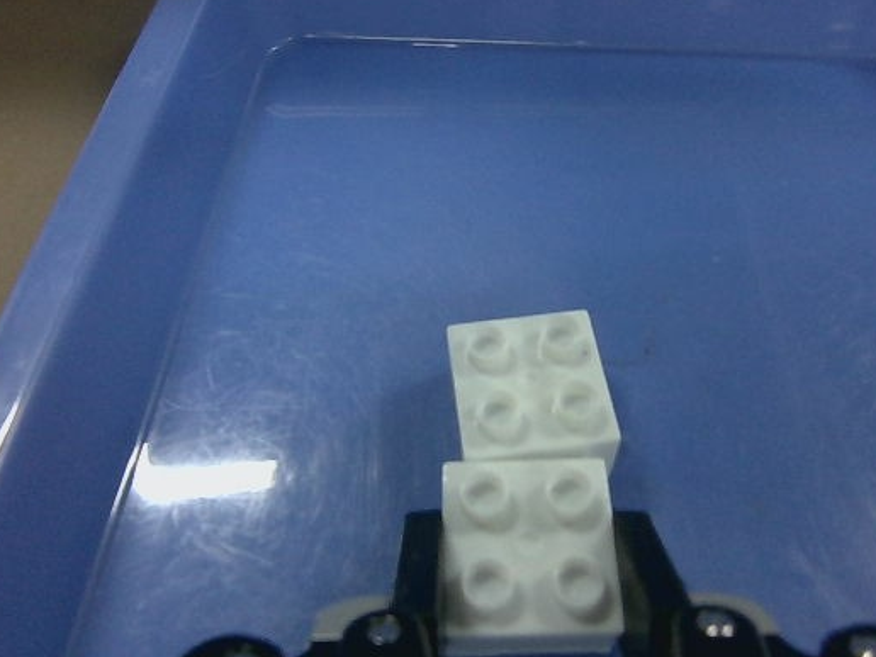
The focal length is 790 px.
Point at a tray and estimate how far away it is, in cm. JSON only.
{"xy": [372, 136], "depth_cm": 23.9}
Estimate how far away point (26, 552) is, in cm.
14.8
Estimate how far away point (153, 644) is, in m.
0.152
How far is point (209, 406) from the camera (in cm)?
18.4
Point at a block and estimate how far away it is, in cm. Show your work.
Location: (530, 583)
Edges: (526, 460), (532, 651)
Size in the image = sqrt((532 - 526)^2 + (651 - 460)^2) = 191 px
True size ≈ 3.3 cm
Depth = focal length * true size / size in the image = 790 * 3.3 / 191 = 13.6 cm
